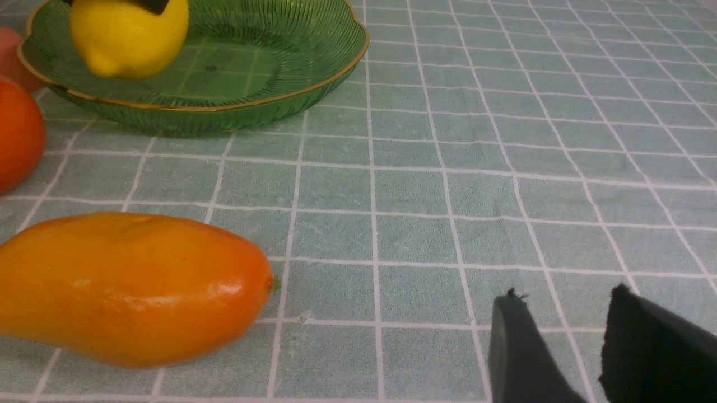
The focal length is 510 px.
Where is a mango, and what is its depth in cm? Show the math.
Position in the image: (129, 285)
Edges: (130, 367), (140, 214)
Apparent size = √((140 - 130)² + (367 - 214)²) = 153 px
Physical size ≈ 6.2 cm
Distance from the camera = focal length × physical size / apparent size = 510 × 6.2 / 153 = 20.7 cm
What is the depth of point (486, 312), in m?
0.258
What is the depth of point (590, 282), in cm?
27.8
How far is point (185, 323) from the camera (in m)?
0.190
